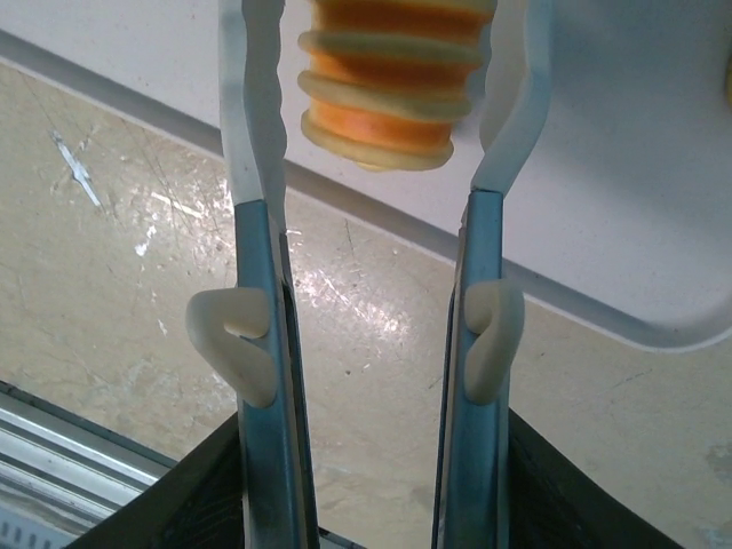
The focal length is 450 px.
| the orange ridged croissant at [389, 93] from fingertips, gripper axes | right 0.4 centimetres; up 5.9 centimetres; forward 6.4 centimetres |
